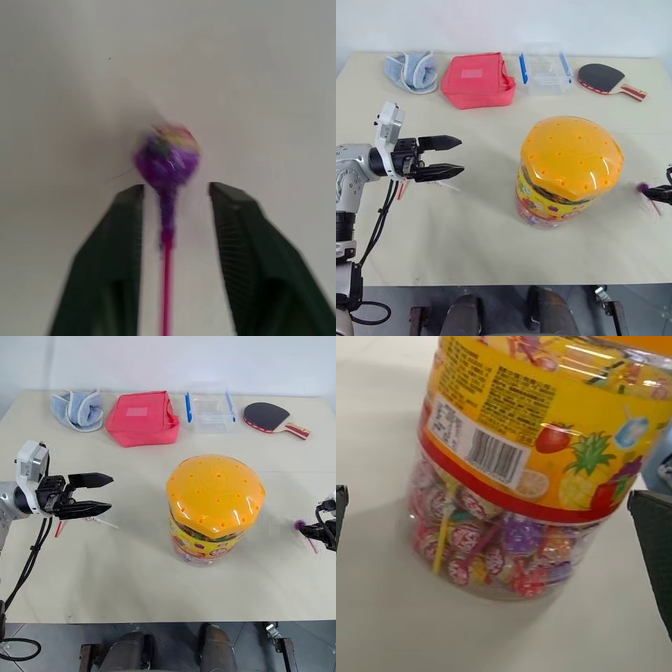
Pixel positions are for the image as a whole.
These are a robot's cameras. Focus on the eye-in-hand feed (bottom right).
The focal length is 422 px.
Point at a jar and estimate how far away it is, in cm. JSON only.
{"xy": [569, 411], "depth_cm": 16.9}
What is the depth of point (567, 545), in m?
0.22
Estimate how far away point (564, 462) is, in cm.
18.2
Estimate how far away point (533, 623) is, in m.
0.24
